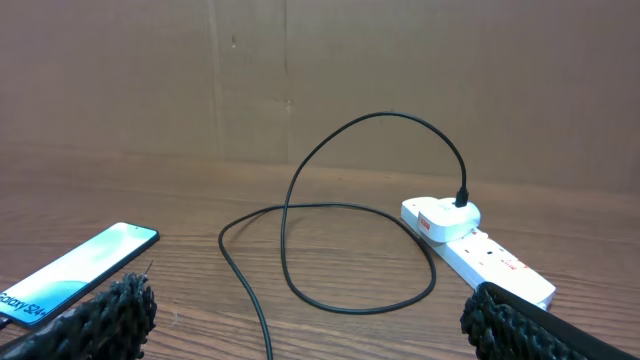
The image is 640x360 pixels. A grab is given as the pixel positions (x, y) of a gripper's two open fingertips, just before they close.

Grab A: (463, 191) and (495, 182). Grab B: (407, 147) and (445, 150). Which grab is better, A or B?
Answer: B

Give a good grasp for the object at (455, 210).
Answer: [[404, 151], [484, 157]]

